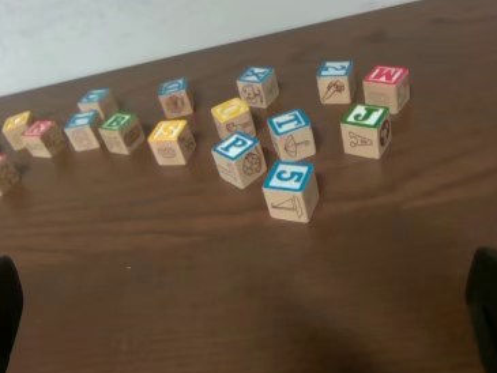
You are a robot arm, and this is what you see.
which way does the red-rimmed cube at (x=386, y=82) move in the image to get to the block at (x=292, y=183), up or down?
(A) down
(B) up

A

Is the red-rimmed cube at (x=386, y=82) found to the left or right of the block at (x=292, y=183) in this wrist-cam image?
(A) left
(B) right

B

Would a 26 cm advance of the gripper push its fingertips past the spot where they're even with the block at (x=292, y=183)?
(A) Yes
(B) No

A

